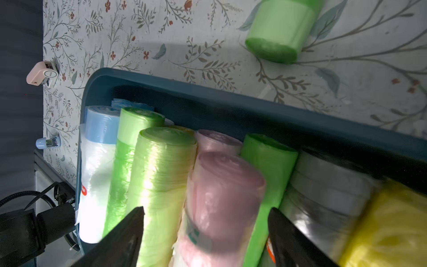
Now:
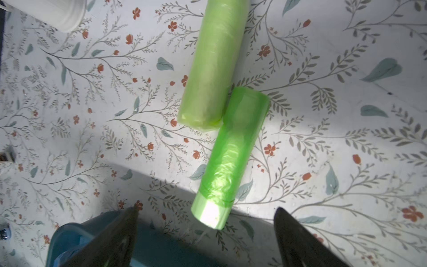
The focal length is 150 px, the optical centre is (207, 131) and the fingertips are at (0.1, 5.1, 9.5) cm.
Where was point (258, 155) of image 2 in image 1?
out of view
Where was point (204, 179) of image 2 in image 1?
out of view
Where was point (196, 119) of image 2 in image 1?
out of view
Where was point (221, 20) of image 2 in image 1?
out of view
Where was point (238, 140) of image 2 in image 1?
out of view
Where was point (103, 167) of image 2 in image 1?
[135, 51]
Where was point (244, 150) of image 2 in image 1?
out of view
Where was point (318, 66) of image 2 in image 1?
out of view
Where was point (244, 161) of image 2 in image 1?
out of view
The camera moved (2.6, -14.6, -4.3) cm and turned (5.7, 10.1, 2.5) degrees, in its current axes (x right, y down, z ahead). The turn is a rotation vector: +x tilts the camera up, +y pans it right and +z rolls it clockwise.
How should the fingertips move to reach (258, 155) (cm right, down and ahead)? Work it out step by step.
Same point in image 1: out of view, so can't triangulate
Depth by eye ≈ 18.5 cm
Right of the camera = (x - centre x) * depth / focal length = (258 - 207) * 18.5 / 150 = 6.3 cm
Down from the camera = (y - centre y) * depth / focal length = (155 - 131) * 18.5 / 150 = 3.0 cm
From the fingertips = (right, down, depth) - fingertips = (6.3, 3.0, 18.5) - (0.1, 5.1, 9.5) = (6.2, -2.1, 9.0) cm
Between the fingers? no
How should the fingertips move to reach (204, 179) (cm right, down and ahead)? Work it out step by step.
Same point in image 1: out of view, so can't triangulate
Depth by eye ≈ 17.1 cm
Right of the camera ≈ -0.3 cm
Down from the camera ≈ 5.2 cm
From the fingertips = (right, down, depth) - fingertips = (-0.3, 5.2, 17.1) - (0.1, 5.1, 9.5) = (-0.4, 0.1, 7.6) cm
Between the fingers? no
